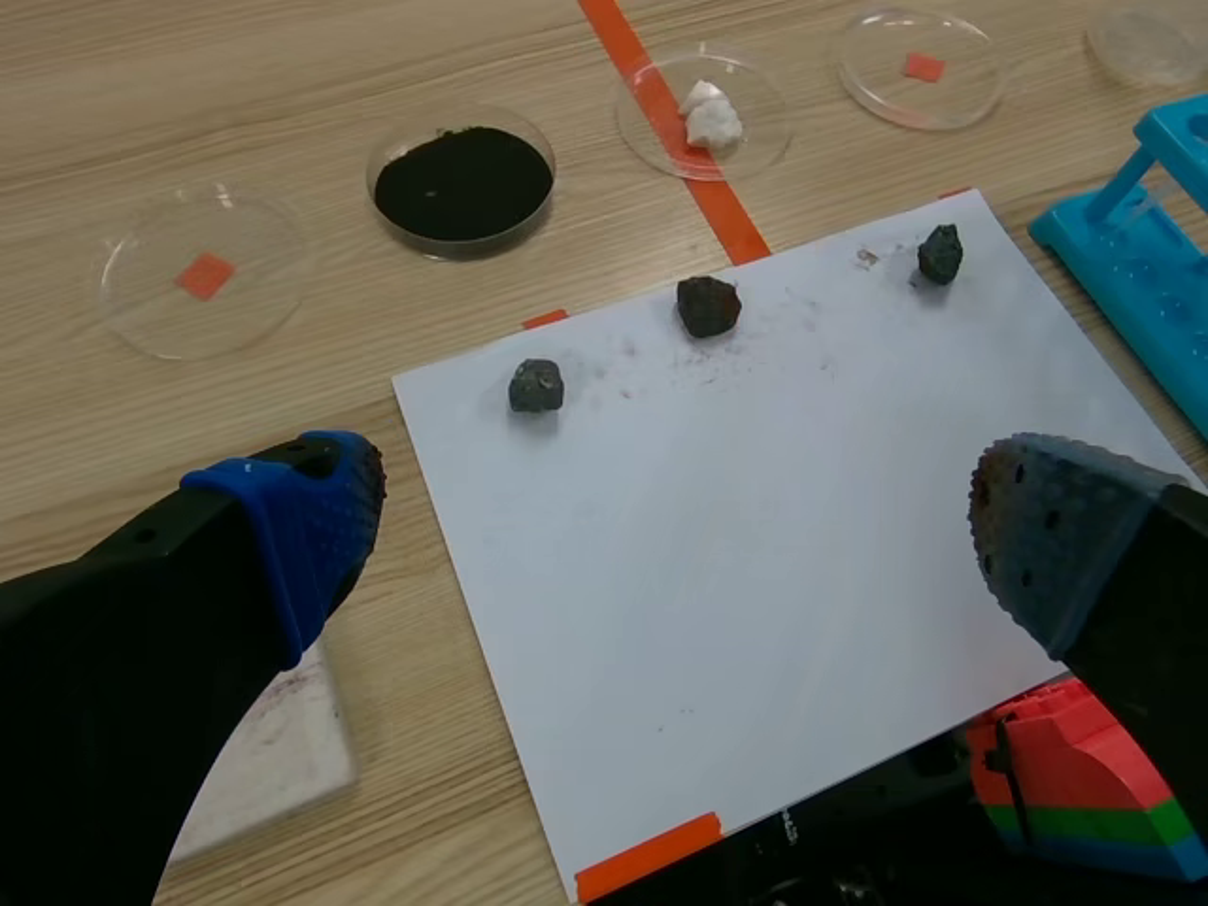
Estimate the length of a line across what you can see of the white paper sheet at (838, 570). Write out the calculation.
True size: about 21.2 cm
Edges: (733, 270), (901, 749)
Size in pixels = sqrt((901 - 733)^2 + (749 - 270)^2) = 508 px
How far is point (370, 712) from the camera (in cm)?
25.6
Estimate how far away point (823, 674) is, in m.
0.27
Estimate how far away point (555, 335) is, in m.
0.33
